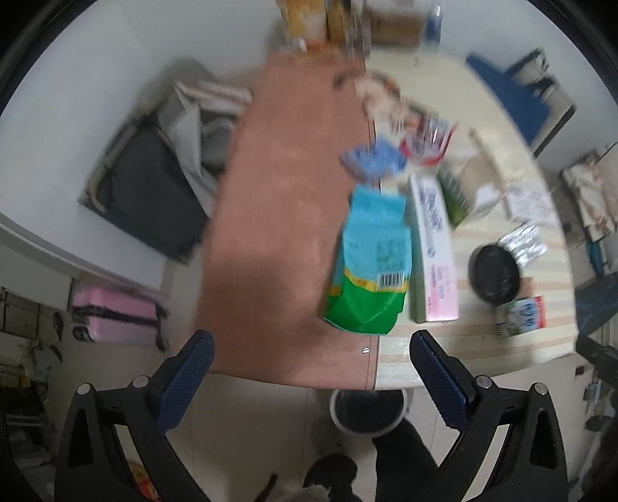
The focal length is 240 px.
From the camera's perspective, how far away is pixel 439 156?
0.318 metres

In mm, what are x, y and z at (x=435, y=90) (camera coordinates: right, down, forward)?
(288, -398, 384)

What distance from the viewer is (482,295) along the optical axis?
0.240m

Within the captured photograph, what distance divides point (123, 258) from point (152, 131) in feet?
1.889

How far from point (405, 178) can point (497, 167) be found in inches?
5.49

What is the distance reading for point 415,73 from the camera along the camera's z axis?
0.416m

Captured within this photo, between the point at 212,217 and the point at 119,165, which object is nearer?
the point at 212,217

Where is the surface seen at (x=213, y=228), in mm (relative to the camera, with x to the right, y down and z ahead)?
(-142, -50, 324)

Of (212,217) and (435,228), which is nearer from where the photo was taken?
(435,228)

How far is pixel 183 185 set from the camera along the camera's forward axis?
3.196 ft

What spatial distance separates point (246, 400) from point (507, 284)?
101.3 cm

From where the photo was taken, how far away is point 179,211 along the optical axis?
99.6cm

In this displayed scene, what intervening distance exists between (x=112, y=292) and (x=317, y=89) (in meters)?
1.097

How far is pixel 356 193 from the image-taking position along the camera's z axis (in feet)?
0.951

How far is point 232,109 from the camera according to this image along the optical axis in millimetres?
767

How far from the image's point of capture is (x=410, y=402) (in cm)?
78.8

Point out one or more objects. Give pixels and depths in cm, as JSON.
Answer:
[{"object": "worktop", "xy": [282, 231], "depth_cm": 30.7}, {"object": "long white-and-pink carton", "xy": [435, 251], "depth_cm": 24.2}, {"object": "barcode", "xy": [390, 280], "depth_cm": 22.7}, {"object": "crumpled blue wrapper", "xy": [372, 160], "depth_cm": 31.3}]

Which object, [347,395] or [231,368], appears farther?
[347,395]
